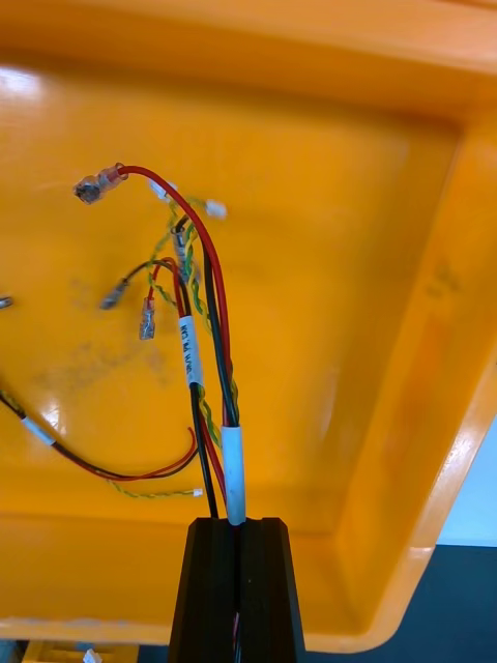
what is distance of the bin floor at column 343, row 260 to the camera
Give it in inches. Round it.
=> Approx. 8 in.
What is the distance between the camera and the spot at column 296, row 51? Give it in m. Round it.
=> Approx. 0.12 m.
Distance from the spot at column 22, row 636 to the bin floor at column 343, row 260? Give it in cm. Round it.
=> Approx. 26 cm.
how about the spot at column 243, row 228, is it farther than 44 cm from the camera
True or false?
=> False.
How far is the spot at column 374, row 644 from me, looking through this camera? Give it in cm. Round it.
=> Approx. 24 cm.
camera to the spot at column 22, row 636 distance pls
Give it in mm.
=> Approx. 220 mm.
